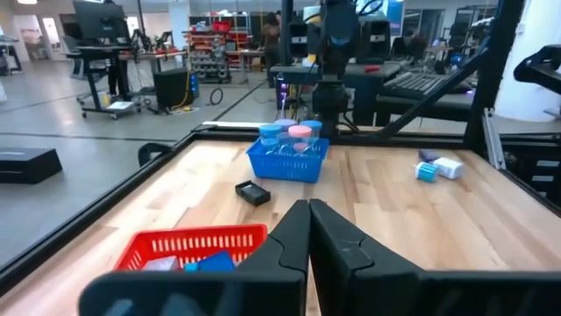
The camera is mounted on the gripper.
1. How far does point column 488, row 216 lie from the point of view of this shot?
0.445 m.
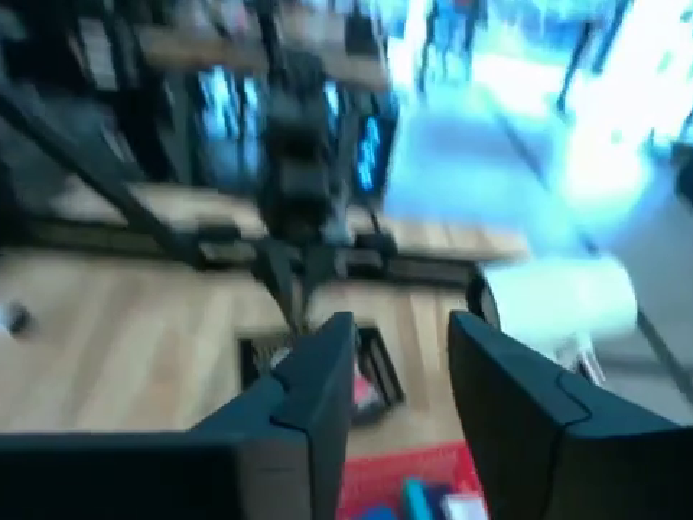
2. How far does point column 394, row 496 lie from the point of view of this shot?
0.414 m.
